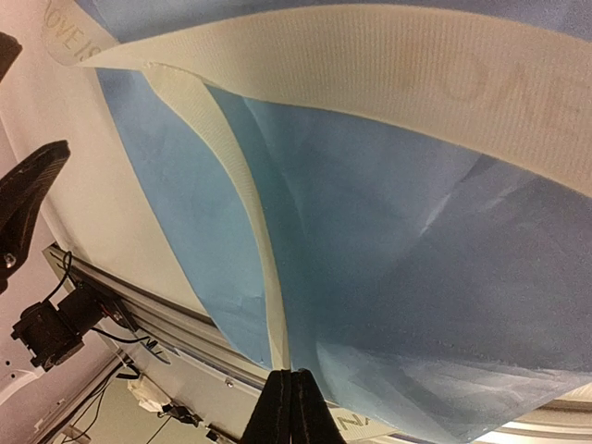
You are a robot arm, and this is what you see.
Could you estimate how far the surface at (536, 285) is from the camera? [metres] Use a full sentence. Seen from the camera, the surface at (536, 285) lies at a depth of 0.050 m.
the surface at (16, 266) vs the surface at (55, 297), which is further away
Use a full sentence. Depth comparison of the surface at (16, 266) and the surface at (55, 297): the farther is the surface at (55, 297).
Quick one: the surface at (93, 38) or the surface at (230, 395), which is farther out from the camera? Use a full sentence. Measured from the camera, the farther of the surface at (230, 395) and the surface at (93, 38) is the surface at (230, 395).
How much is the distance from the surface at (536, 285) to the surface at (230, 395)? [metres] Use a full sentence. From the surface at (536, 285) to the surface at (230, 395) it is 0.385 m.
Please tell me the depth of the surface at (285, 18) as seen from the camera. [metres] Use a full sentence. In this image, the depth of the surface at (285, 18) is roughly 0.061 m.
